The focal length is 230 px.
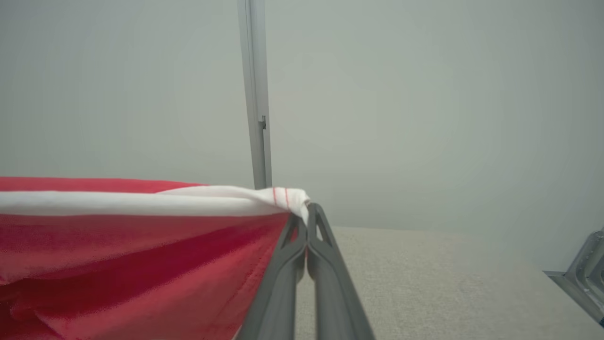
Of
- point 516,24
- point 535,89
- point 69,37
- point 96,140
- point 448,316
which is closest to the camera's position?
point 448,316

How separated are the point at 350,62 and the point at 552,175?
0.596m

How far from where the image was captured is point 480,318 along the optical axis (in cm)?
24.0

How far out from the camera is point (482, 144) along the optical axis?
567 mm

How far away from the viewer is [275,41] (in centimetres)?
52.7

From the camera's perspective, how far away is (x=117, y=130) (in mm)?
675

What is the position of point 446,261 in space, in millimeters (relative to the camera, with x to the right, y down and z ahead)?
(205, 102, 326)

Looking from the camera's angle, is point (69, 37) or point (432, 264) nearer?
point (432, 264)

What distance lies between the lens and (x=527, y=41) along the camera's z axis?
0.467 m

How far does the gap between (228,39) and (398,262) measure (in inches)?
23.45

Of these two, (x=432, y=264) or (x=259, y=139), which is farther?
(x=259, y=139)

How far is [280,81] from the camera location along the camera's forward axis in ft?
1.847

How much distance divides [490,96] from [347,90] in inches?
12.91

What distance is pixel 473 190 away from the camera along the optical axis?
2.029ft

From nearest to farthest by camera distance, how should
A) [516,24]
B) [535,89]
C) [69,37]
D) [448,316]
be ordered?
[448,316], [516,24], [535,89], [69,37]

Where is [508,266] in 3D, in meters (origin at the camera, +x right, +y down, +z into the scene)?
(0.294, 0.109, 0.320)

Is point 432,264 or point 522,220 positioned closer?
point 432,264

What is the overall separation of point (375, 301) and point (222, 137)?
571 millimetres

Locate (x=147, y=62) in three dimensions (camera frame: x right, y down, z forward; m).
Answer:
(-0.396, -0.326, 0.587)

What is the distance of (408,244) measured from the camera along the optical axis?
1.184ft

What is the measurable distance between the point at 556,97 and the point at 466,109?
20.0 centimetres

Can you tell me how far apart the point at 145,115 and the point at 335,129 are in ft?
1.744

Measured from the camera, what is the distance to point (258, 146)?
2.158 ft
